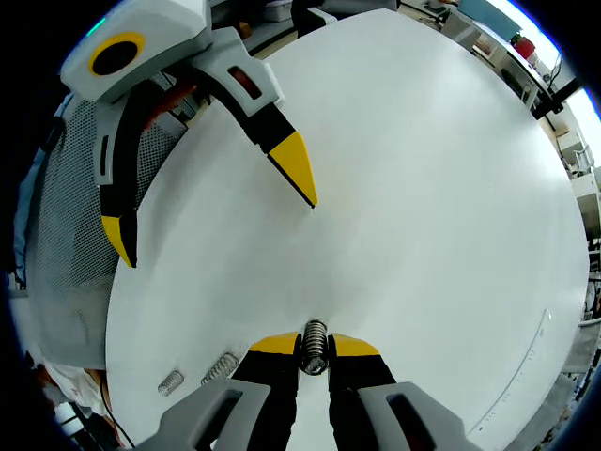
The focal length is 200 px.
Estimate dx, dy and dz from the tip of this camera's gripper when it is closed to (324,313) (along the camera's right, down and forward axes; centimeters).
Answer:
(0.8, -0.4, 2.1)

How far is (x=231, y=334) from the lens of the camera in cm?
14.6

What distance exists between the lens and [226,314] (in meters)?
0.148

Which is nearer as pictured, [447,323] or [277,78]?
[447,323]

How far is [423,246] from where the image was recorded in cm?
14.9

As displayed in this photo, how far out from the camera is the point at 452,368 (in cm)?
13.7

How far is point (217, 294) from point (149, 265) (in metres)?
0.087

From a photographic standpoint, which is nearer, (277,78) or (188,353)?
(188,353)

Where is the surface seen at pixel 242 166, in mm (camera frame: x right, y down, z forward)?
(-57, -62, 158)

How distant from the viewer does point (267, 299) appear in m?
0.148

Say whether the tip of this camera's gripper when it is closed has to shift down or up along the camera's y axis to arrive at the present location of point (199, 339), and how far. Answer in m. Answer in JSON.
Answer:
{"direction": "down", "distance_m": 0.031}

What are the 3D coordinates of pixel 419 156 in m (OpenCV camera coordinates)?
(0.104, -0.078, 0.156)

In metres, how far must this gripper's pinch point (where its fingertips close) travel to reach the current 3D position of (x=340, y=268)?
0.050

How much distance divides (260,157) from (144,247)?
152mm

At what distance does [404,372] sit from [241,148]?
0.255 metres

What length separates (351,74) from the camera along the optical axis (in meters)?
0.166

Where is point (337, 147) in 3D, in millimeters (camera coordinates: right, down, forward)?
(24, -79, 158)

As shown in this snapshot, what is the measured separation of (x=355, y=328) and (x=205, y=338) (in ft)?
0.433

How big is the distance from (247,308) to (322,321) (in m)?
0.061

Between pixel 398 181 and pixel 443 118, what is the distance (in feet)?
0.394

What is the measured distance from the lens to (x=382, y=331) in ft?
0.472

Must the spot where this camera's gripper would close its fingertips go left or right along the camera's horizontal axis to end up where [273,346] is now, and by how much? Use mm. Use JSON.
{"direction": "left", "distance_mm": 21}

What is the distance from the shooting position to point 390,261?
0.149m

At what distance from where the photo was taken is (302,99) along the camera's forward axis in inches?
6.42
